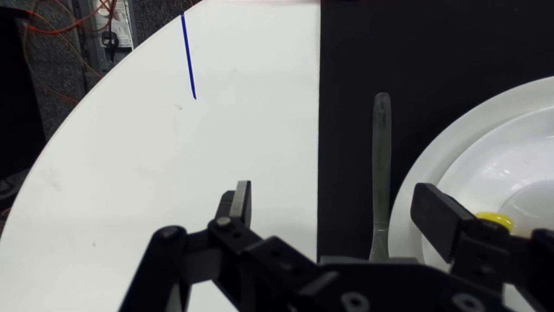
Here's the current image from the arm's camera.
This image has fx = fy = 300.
Looking through the camera, the point at (180, 107) is about 25 cm away.
Relative to the camera, the point at (361, 101) sits at a depth of 24 cm.
The z-distance from the camera to the point at (376, 87) is 23 cm.
